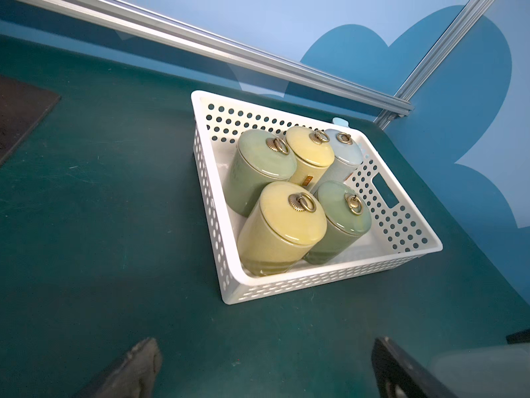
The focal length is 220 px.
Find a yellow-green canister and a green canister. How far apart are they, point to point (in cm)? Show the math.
Yellow-green canister: pixel (285, 226), depth ≈ 21.0 cm
Green canister: pixel (349, 221), depth ≈ 25.2 cm
Difference in the image plane ≈ 7.6 cm
Depth difference = 25.2 - 21.0 = 4.2 cm
Distance = √(difference in the image plane² + depth difference²) = √(7.6² + 4.2²) = 8.7 cm
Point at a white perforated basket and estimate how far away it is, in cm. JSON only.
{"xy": [400, 238], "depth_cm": 37.9}
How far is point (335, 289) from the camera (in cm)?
30.6
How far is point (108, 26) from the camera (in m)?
0.327
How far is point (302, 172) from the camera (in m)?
0.310
